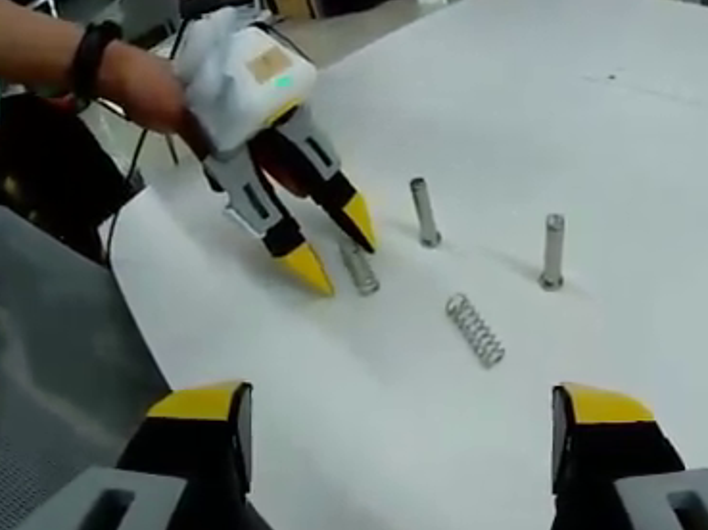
Question: how far between the surface at 373,4 and the surface at 277,283
Answer: ~500.9 centimetres

Question: Estimate the distance from the camera to the surface at 244,48.
Answer: ~19.6 centimetres

Question: Would you say the surface at 417,233 sits under 76 centimetres away from the camera?
Answer: Yes

